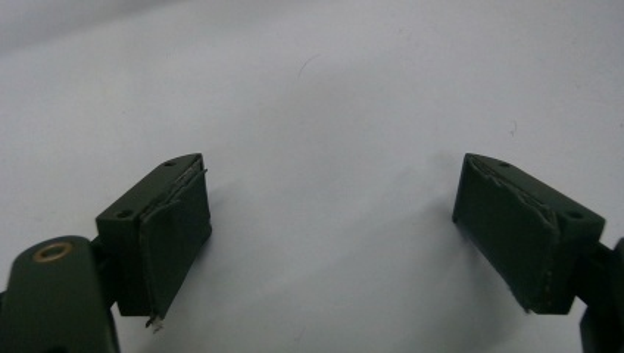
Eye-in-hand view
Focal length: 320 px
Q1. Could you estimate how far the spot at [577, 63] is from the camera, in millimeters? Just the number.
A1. 137

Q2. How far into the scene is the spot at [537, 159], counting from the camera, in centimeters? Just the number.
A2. 11.6

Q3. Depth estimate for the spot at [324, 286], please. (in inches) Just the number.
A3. 3.8

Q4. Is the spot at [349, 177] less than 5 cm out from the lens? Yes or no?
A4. no

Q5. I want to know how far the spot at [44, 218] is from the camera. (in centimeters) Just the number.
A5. 10.4

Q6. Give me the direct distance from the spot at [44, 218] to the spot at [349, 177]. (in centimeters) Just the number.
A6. 10.2

